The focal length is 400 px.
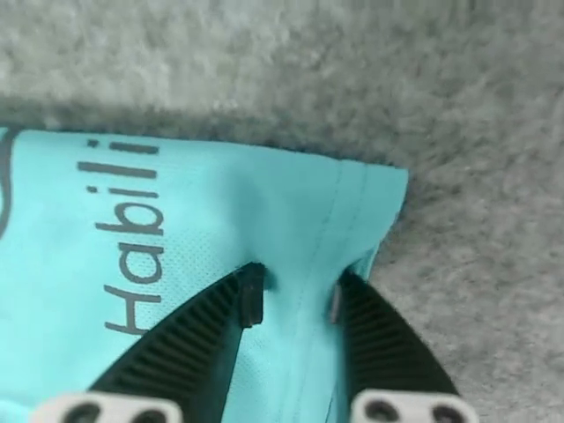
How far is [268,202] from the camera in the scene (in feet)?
0.357

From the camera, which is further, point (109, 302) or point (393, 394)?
point (109, 302)

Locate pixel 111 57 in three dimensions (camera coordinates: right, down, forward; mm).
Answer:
(-43, -37, 96)

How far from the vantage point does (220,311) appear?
0.344 ft

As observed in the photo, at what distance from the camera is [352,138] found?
104 millimetres

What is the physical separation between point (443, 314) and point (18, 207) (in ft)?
0.441

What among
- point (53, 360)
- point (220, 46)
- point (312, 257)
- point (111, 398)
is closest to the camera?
point (111, 398)

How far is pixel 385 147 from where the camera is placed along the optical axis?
105 mm

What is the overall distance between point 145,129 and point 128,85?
1.2 centimetres

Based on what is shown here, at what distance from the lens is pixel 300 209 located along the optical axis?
0.109m

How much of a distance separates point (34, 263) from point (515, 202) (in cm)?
14.3

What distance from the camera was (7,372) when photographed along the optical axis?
14.9cm

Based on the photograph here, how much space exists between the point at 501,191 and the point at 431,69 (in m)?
0.041

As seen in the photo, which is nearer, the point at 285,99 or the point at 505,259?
the point at 285,99

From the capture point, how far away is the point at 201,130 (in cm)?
10.4

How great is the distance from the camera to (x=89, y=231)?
0.116 meters

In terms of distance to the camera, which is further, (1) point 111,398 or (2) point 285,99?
(2) point 285,99

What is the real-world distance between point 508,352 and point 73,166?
153mm

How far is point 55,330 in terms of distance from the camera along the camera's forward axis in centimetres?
13.8

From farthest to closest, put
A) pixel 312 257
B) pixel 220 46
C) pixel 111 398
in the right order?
pixel 312 257
pixel 220 46
pixel 111 398

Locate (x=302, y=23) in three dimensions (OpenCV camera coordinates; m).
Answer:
(0.003, -0.043, 0.091)

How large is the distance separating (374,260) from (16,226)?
0.105m

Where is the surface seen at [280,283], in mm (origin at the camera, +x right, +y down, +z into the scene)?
(-3, 22, 124)
